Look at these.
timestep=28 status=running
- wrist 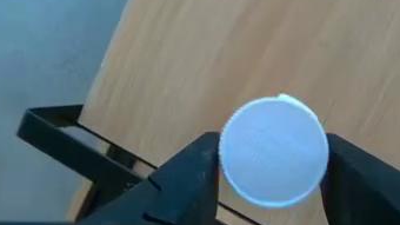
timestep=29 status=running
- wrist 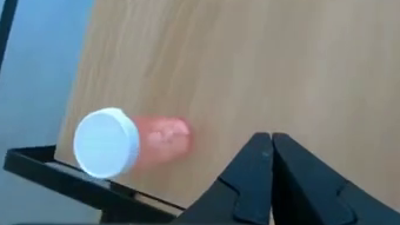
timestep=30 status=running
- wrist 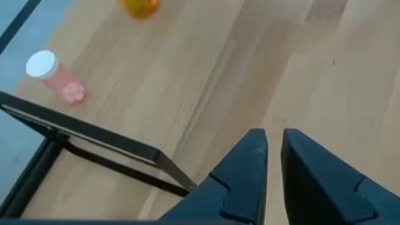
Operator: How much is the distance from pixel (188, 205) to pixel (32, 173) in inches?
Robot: 19.8 in.
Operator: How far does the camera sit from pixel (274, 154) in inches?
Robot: 18.4 in.
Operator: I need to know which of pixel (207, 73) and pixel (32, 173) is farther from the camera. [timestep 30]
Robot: Pixel (32, 173).
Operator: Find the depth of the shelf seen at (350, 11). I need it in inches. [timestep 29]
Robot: 6.9 in.
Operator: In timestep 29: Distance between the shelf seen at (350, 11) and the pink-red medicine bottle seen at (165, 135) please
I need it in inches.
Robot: 4.3 in.
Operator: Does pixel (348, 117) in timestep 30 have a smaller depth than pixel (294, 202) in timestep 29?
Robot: Nope.
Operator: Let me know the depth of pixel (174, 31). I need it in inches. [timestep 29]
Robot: 8.3 in.
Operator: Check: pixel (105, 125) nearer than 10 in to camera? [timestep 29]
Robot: Yep.
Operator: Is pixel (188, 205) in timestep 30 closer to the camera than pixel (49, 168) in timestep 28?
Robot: Yep.
